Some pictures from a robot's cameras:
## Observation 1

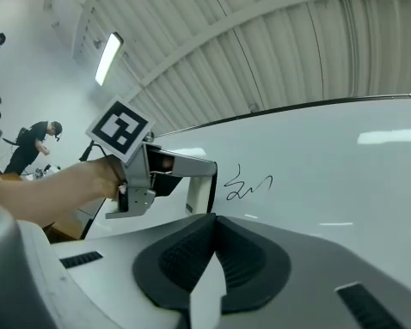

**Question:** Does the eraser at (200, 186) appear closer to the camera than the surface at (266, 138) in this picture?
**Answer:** yes

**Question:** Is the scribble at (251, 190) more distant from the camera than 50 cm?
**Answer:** no

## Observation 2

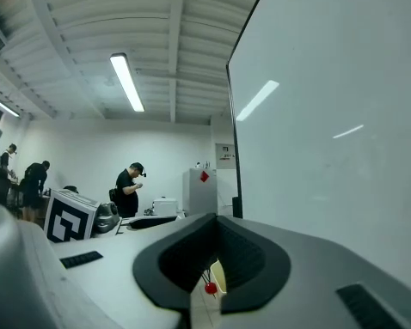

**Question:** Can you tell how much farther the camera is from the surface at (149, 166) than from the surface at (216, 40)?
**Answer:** 143.6 cm

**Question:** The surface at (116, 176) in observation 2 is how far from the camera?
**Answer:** 242.0 cm

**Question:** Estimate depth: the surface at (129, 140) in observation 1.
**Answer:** 13.9 cm

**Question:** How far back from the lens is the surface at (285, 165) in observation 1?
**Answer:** 21.4 cm

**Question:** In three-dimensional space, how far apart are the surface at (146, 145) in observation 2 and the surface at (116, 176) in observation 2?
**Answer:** 88.8 cm

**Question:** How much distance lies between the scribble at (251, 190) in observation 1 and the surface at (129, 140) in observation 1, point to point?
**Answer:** 20.6 cm

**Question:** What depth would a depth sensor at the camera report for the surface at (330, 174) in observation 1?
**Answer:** 15.6 cm

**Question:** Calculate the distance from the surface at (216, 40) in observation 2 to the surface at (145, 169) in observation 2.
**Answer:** 250.8 cm

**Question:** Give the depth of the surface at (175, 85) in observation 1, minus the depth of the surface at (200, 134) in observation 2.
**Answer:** -123.2 cm

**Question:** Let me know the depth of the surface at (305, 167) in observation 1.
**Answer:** 18.9 cm

